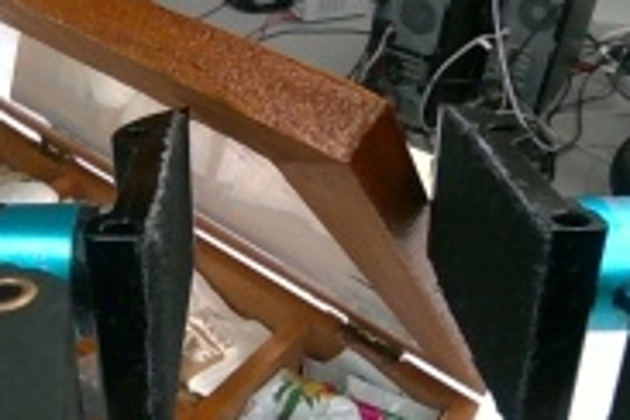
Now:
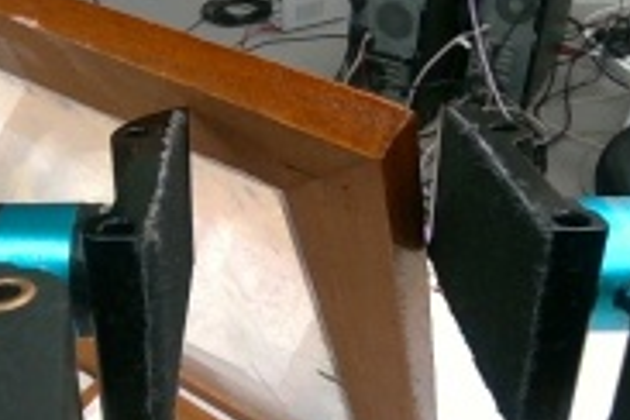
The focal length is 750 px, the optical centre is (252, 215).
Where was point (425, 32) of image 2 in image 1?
[447, 30]
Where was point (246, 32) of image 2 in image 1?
[266, 20]
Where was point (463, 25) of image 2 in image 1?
[484, 28]
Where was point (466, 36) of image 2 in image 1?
[487, 37]
